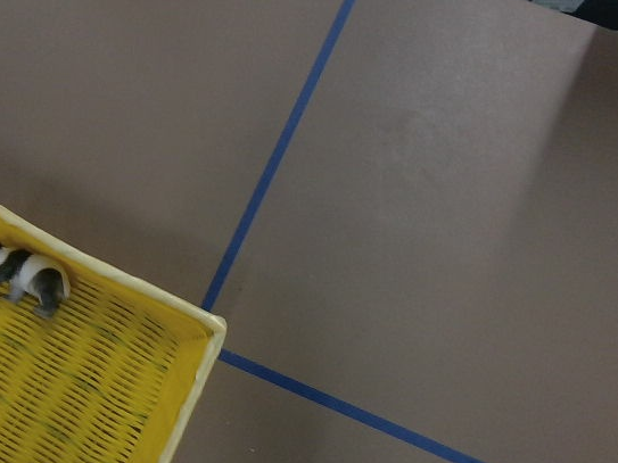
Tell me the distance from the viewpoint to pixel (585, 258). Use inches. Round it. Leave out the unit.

20

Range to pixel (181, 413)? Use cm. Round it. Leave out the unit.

33

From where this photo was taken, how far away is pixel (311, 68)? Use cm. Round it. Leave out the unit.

45

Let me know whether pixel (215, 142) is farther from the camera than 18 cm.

Yes

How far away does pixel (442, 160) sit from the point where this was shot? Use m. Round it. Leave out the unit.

0.48

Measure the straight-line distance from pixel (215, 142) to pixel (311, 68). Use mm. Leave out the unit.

104

